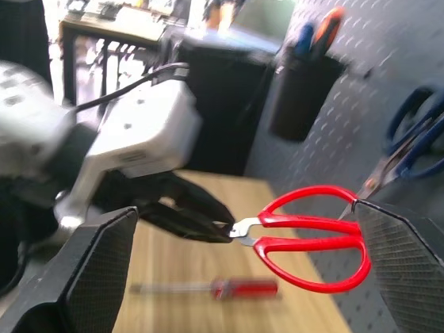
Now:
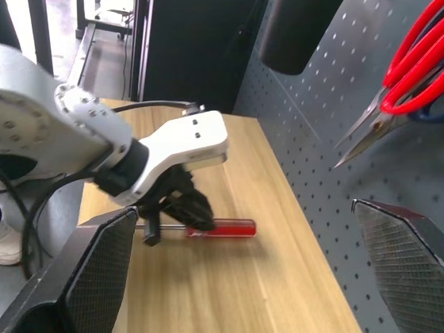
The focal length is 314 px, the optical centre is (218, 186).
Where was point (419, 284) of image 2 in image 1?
on the gripper
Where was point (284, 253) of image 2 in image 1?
[299, 306]
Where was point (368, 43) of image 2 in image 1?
[358, 116]
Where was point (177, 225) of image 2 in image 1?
[198, 279]
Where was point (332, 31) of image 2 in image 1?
[328, 106]
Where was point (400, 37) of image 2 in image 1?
[383, 111]
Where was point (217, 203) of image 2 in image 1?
[233, 259]
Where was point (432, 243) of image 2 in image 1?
on the gripper
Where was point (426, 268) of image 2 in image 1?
on the gripper
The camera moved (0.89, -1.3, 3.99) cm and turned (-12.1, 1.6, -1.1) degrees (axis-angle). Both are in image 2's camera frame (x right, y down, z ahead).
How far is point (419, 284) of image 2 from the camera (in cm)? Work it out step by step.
In image 1: it moves with the camera, so can't triangulate
Estimated depth ≈ 7.2 cm
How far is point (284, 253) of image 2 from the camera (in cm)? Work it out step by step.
In image 1: (299, 306)
Lens distortion: small
Corrected for the turn = (299, 306) rotated by (12.1, -1.6, 1.1) degrees = (284, 236)
Disparity in y = 236 - 253 = -17 px
Pixels from centre = 236 - 186 = 50 px
Depth = (focal length × move down - pixels from centre × move ahead) / disparity = (314 × (-1.3) - 50 × 3.99) / (-17) = (-408.2 - 199.5) / (-17) = -607.7 / (-17) = 35.7 cm
